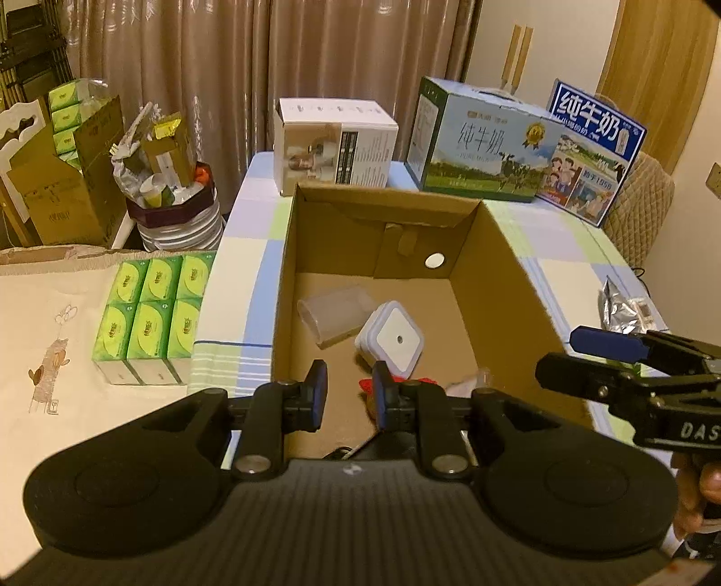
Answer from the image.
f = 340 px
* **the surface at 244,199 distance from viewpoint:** 51 centimeters
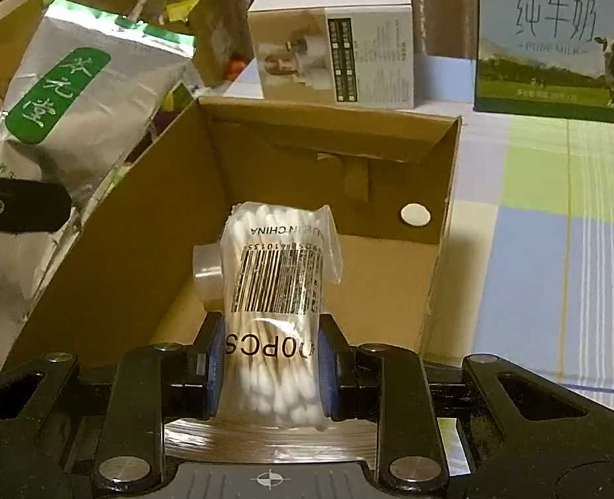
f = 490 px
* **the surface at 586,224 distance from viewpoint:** 40 centimeters
